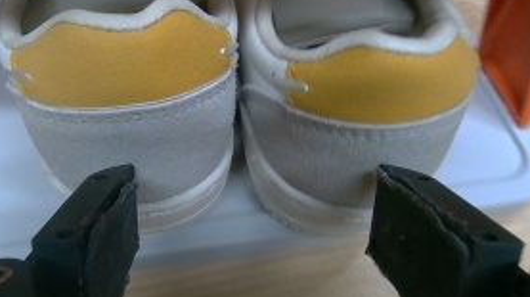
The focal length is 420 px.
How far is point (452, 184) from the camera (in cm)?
14.9
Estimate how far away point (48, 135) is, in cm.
9.6
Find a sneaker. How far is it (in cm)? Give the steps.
Pixel: (138, 106)
Edge pixels: (10, 87), (236, 87)
Span in the image = 236 - 10 = 226 px
True span ≈ 6.0 cm
Distance = focal length · true span / span in the image = 420 · 6.0 / 226 = 11.2 cm
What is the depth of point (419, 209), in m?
0.08
